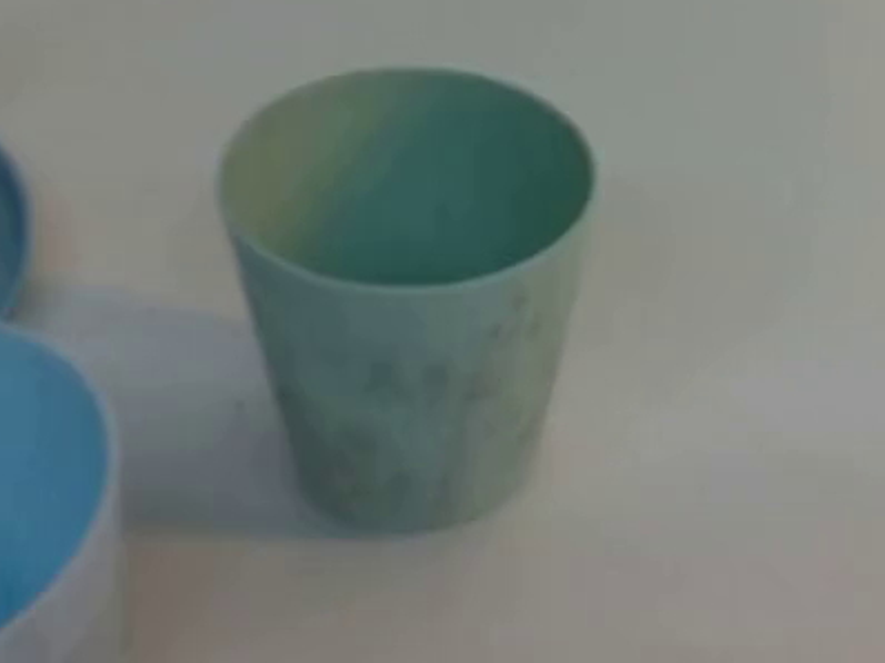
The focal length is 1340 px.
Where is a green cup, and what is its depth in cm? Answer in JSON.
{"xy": [405, 292], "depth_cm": 25.7}
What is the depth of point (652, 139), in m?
0.46
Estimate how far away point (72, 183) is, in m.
0.42
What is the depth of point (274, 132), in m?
0.30
